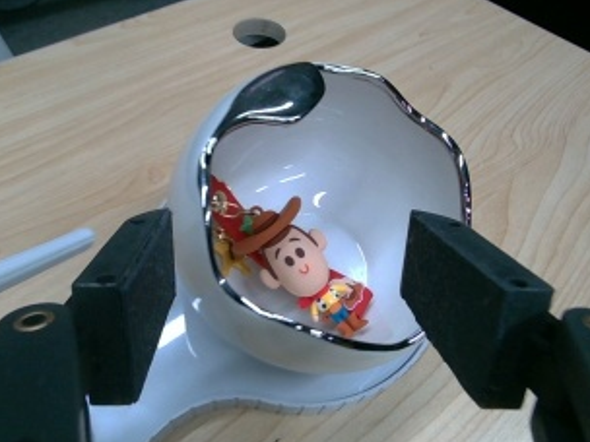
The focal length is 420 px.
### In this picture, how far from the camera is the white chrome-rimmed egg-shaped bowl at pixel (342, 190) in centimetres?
That's 23.4 centimetres.

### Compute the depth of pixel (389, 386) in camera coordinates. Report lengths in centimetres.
22.2 centimetres from the camera.

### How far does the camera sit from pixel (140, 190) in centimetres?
Depth: 26.8 centimetres.

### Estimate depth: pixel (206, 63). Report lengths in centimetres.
Maybe 35.2 centimetres.

